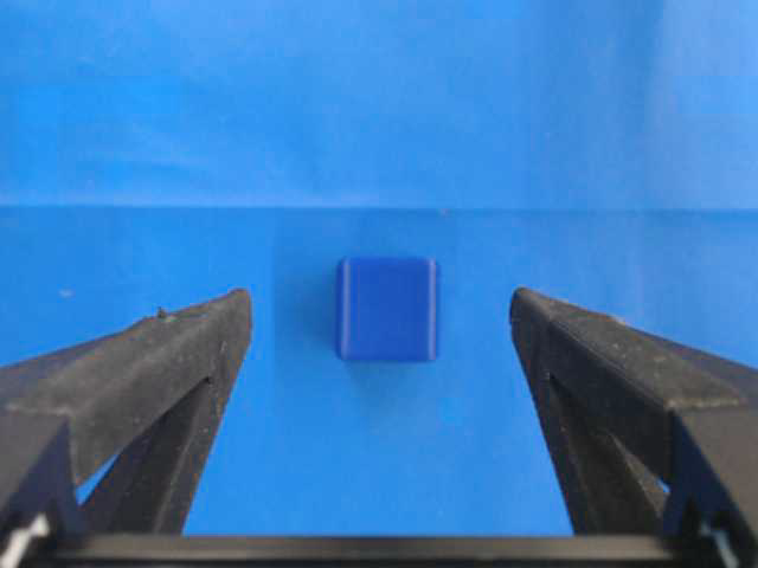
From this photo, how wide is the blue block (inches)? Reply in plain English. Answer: The blue block is approximately 1.5 in in width.
